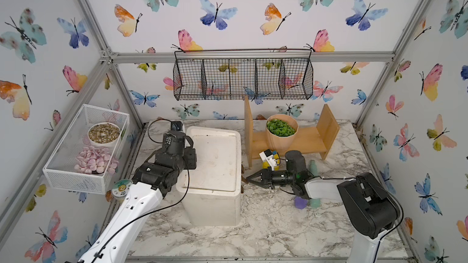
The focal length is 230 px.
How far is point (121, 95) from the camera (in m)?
1.071
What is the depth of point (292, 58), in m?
0.940
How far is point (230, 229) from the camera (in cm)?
87.9
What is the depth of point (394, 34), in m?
0.903
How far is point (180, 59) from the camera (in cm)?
93.9
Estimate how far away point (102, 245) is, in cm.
41.5
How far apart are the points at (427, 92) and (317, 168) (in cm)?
48.4
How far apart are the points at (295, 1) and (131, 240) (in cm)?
90.1
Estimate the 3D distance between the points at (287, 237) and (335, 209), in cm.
23.6
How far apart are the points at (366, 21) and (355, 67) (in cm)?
19.7
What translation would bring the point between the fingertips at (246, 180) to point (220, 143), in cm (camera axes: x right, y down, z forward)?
-9.7, -13.8, -3.6
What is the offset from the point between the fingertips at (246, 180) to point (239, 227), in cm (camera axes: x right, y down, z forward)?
-2.8, 18.6, 1.4
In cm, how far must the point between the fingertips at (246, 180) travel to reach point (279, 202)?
19.1
